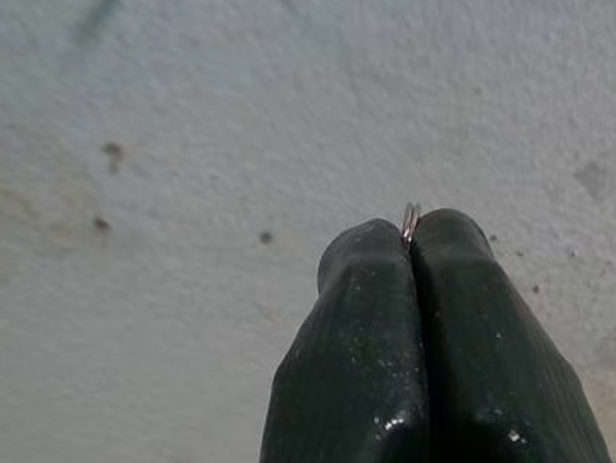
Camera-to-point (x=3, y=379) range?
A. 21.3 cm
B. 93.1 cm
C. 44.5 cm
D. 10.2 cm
A
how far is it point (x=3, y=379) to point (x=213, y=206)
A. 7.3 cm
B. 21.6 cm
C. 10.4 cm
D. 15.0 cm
C
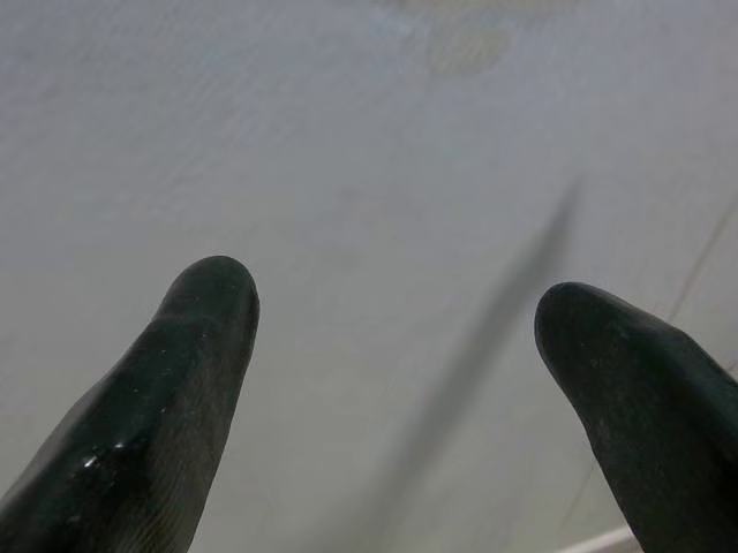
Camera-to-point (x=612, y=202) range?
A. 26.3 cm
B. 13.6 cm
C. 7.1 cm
A
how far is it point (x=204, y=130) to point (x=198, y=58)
2.5 cm
